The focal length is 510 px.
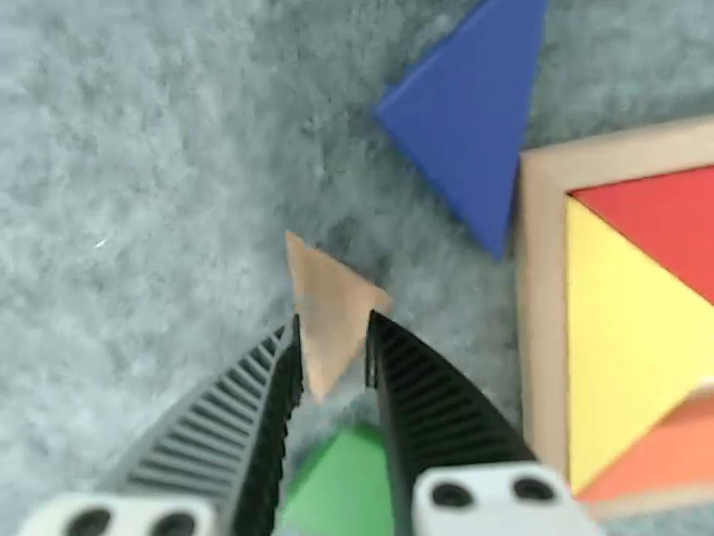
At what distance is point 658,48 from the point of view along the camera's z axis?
0.119 m

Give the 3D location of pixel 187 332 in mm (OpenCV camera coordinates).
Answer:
(-44, 20, 142)

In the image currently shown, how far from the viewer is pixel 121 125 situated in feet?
0.393

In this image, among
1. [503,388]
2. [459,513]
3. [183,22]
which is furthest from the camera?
[503,388]

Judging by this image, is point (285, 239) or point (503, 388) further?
point (503, 388)

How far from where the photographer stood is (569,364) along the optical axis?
138 millimetres

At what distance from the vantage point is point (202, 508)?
0.070 metres

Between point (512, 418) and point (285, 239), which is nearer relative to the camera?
point (285, 239)

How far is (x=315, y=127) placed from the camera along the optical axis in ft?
0.400

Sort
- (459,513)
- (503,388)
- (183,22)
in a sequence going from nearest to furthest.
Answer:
(459,513) < (183,22) < (503,388)

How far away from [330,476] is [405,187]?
8.6cm

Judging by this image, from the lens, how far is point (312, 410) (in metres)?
0.152

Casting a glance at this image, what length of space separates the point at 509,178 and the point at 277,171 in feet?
0.184

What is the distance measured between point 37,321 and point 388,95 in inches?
4.39

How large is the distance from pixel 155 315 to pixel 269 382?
5.4 cm

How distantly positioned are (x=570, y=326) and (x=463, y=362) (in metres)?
0.032

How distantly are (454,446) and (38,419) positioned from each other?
13.3cm

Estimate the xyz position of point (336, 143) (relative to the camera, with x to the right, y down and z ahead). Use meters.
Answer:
(-0.002, -0.029, 0.124)

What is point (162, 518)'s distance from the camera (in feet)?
0.227

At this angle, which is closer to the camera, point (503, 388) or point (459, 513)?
point (459, 513)

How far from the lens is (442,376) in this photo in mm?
102

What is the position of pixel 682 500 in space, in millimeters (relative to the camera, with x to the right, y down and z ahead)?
(102, 72, 153)

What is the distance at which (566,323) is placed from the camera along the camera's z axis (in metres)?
0.135
